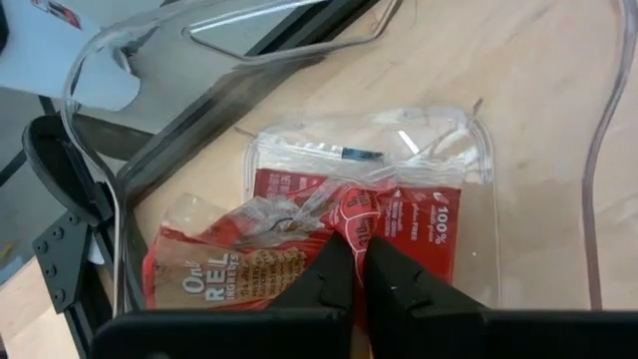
how far is the container @ (478, 135) from the spot at pixel (578, 53) in real life
Write None for anything that's not in the picture. 6 cm or so.
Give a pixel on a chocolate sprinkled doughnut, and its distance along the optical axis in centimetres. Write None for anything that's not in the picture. None
What is the true 3D distance from the spot at pixel (398, 177) to the spot at pixel (202, 156)? ~13 cm
Give me the depth of the spot at pixel (427, 19). The depth is 18 cm.
